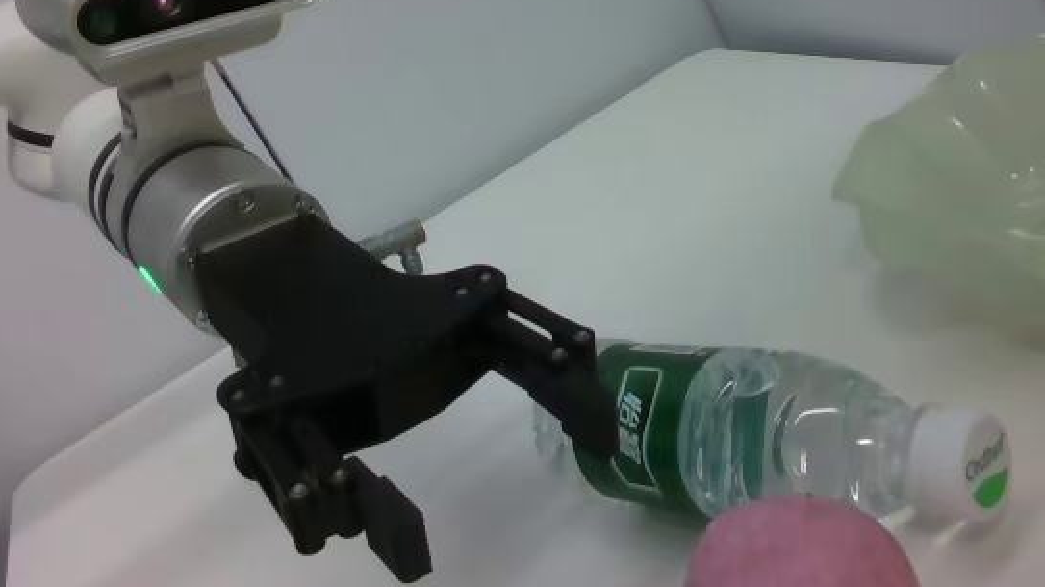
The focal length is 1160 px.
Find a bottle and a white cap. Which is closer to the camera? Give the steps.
Bottle: pixel (722, 426), depth: about 38.3 cm
White cap: pixel (957, 478), depth: about 33.7 cm
Compare the depths: 33.7 < 38.3
Closer: white cap
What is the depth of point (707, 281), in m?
0.598
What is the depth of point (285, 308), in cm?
34.7
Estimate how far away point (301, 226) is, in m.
0.384
